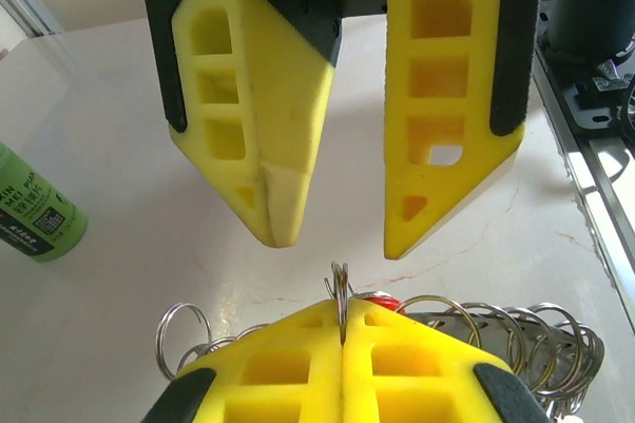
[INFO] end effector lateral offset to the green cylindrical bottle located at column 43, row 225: 22.2 cm to the left
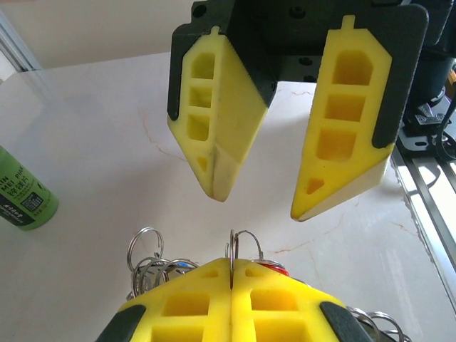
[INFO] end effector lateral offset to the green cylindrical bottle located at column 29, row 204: 21.2 cm to the left
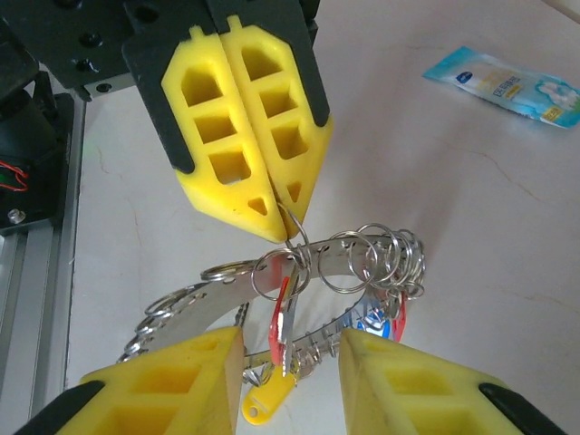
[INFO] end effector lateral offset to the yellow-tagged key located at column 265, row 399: 1.7 cm to the left
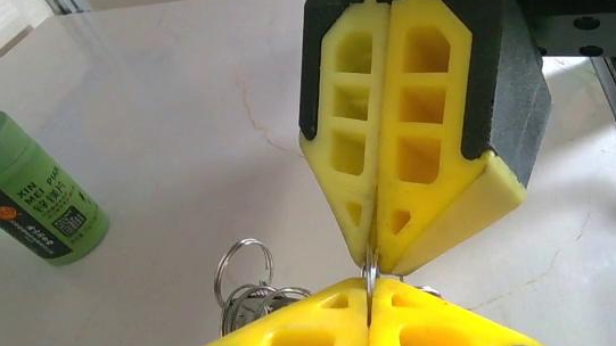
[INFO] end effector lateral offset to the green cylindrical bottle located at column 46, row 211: 20.9 cm to the left
